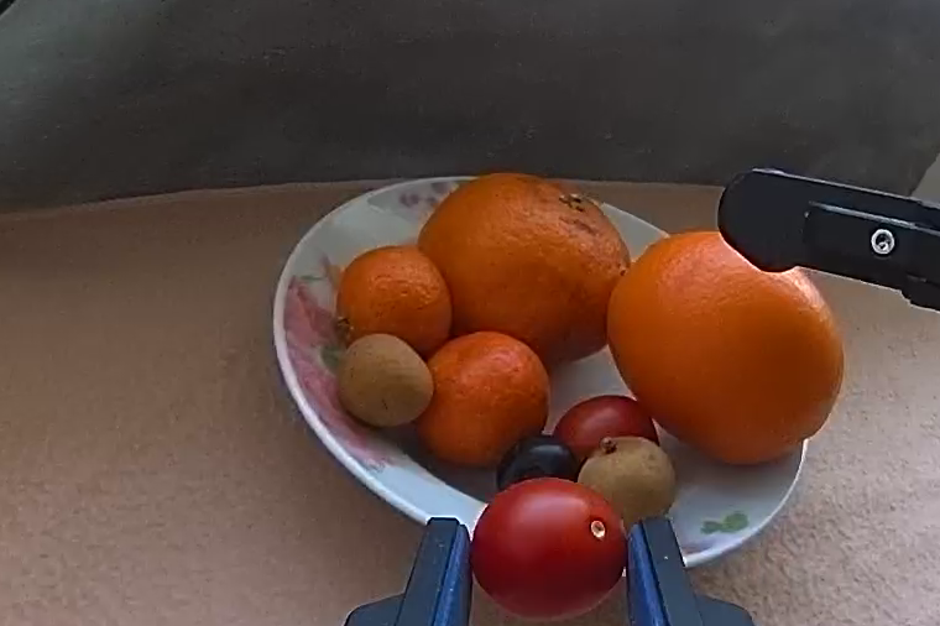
<question>is the brown round fruit near (x=381, y=379) less than 40 millimeters across</question>
<answer>yes</answer>
<question>In terms of the image's left and right, which way does the red cherry tomato near (x=547, y=552) go to reach the brown round fruit near (x=381, y=379)?</question>
<answer>left</answer>
<question>For the flowered white plate near (x=725, y=507), the stationary target, which direction must the brown round fruit near (x=381, y=379) be moved horizontally in the image?</question>
<answer>right</answer>
<question>Would a robot that picked up the red cherry tomato near (x=547, y=552) and carried it to the flowered white plate near (x=725, y=507) need to move it farther from the camera or closer to the camera?</question>
<answer>farther</answer>
<question>If a person carried the red cherry tomato near (x=547, y=552) to the brown round fruit near (x=381, y=379), would they be moving it farther from the camera or closer to the camera?</question>
<answer>farther</answer>
